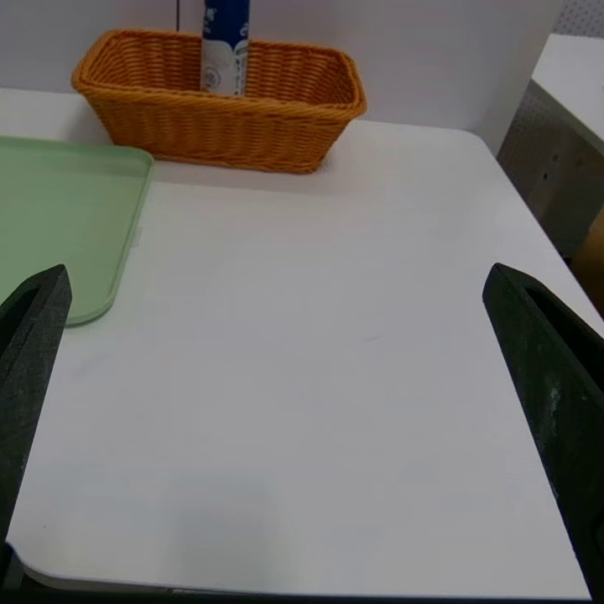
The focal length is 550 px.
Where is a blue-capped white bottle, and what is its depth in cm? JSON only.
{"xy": [218, 34], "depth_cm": 54.5}
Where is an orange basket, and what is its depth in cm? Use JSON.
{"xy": [270, 131], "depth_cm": 53.9}
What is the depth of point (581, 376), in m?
0.083
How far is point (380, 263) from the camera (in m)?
0.482
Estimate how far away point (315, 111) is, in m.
0.507
